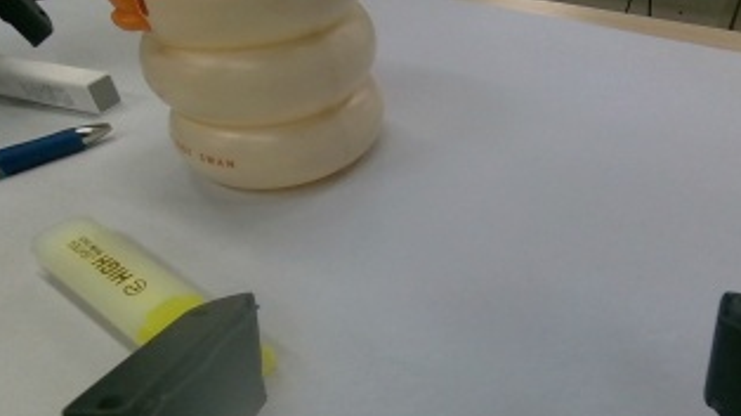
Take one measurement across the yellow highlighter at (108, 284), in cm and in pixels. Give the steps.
Physical size ~ 2.7 cm
Edge pixels: (91, 306), (139, 247)
Size in the image = sqrt((139 - 91)**2 + (306 - 247)**2) = 76 px
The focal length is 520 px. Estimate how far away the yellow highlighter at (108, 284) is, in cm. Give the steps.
Distance from the camera = focal length * physical size / size in the image = 520 * 2.7 / 76 = 18.5 cm
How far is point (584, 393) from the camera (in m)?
0.16
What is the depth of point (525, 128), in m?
0.27
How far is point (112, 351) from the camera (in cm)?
17.3
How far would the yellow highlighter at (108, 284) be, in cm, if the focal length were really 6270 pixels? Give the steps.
Distance from the camera = focal length * physical size / size in the image = 6270 * 2.7 / 76 = 222.8 cm
